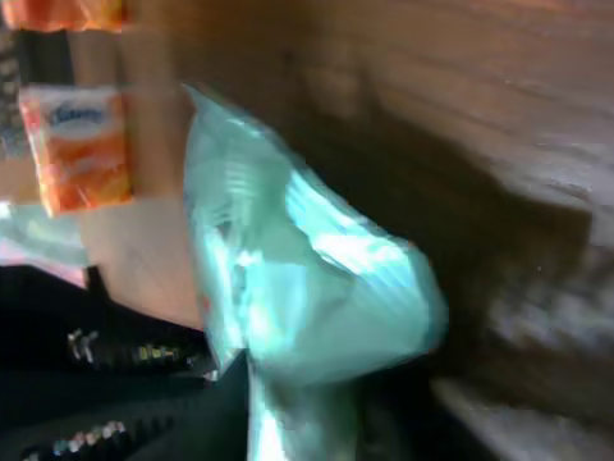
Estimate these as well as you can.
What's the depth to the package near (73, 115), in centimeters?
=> It's roughly 23.3cm from the lens.
